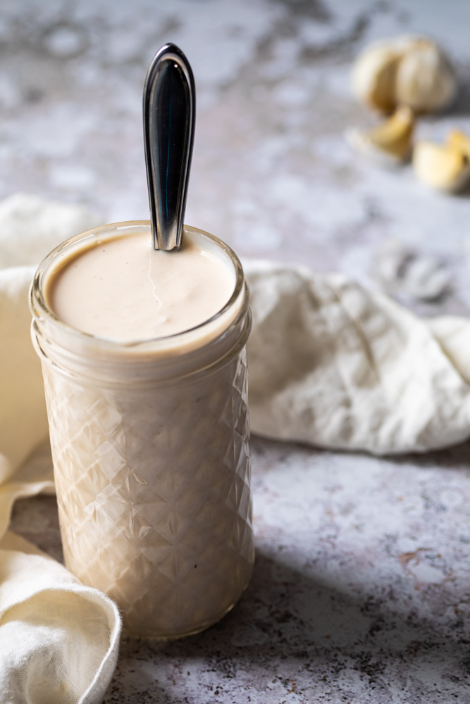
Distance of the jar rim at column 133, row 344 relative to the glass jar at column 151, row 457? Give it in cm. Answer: 4.3 cm
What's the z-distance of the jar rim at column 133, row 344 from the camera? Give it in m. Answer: 0.344 m
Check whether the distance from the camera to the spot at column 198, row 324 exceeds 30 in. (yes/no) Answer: no
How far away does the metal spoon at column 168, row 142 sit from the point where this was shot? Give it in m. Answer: 0.352 m
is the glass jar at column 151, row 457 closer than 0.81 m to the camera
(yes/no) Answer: yes
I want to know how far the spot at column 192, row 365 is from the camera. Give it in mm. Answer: 352 mm
